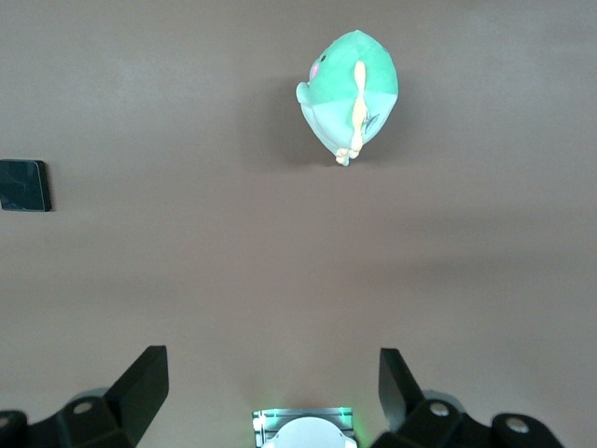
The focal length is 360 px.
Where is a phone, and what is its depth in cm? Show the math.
Position in the image: (23, 186)
Edges: (26, 160), (26, 211)
Apparent span = 211 - 160 = 51 px
Actual span ~ 8.5 cm
Distance from the camera = focal length * actual span / apparent span = 360 * 8.5 / 51 = 60.0 cm
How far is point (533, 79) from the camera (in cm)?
55.1
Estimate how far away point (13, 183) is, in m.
0.585
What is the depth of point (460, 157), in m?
0.582
